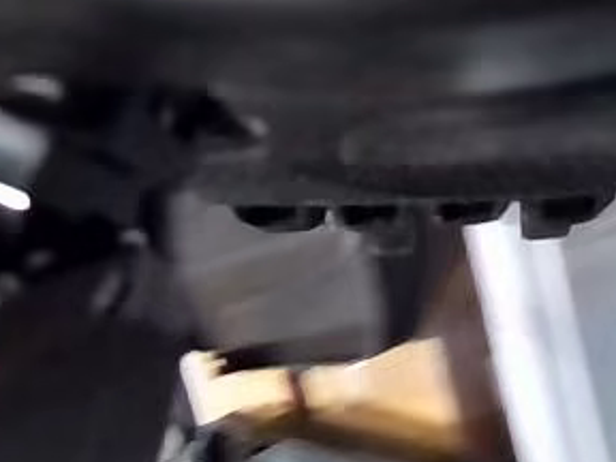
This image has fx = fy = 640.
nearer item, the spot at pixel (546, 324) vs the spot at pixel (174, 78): the spot at pixel (174, 78)
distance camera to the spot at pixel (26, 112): 0.059 m
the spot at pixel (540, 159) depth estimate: 0.065 m
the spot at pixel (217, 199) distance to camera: 0.075 m
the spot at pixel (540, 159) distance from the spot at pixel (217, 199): 0.035 m
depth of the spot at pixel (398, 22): 0.051 m
